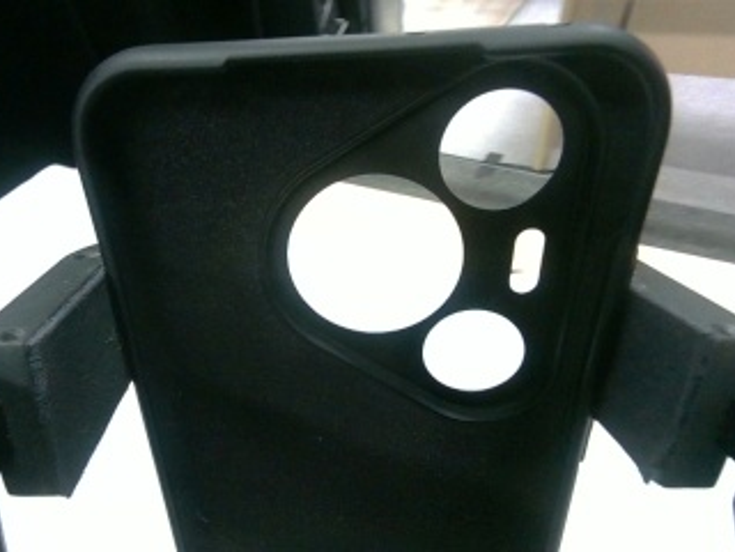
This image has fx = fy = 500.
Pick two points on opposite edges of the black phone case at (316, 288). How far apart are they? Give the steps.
Actual size ≈ 7.8 cm
Edge pixels: (112, 291), (624, 286)
Size in the image = √((624 - 112)² + (291 - 286)²) = 512 px
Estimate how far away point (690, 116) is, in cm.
155.7
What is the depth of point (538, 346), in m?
0.078
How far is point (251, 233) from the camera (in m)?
0.075
